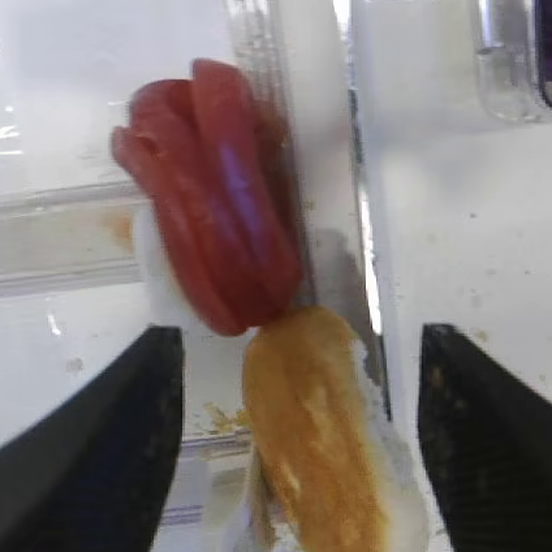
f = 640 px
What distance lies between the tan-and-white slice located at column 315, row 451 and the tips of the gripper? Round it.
8cm

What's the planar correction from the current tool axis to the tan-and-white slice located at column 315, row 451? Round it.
right by 1cm, down by 6cm

